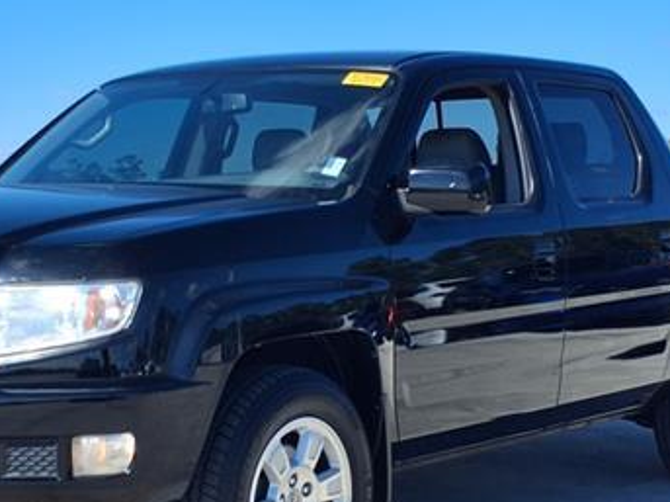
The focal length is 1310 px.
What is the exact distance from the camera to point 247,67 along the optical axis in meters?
5.35

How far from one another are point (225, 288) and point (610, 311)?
2264 mm

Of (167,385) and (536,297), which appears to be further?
(536,297)

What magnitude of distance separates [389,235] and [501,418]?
1.03 metres

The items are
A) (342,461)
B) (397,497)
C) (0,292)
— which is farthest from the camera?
(397,497)

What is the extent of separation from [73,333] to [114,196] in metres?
0.92

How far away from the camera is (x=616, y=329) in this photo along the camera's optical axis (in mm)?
5611

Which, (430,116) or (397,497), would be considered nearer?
(430,116)

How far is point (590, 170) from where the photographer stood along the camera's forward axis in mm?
5732

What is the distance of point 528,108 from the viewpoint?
214 inches

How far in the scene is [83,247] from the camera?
3656 mm

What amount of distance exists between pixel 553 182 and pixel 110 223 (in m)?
2.17

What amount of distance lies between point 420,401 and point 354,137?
0.97m

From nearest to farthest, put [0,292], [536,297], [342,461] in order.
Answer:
[0,292] → [342,461] → [536,297]

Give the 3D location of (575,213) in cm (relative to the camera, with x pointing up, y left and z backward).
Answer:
(15, -98, -541)

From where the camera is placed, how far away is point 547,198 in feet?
17.4

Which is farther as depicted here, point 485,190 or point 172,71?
point 172,71

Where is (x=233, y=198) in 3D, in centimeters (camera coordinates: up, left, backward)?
(18, 34, -438)

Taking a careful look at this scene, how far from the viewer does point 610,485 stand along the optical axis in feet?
21.1

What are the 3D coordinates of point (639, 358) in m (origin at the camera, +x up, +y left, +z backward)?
(-0.47, -1.34, -5.85)

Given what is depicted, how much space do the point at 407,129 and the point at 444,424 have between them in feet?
3.53

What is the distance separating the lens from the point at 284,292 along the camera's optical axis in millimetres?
4028

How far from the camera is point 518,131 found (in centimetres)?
536
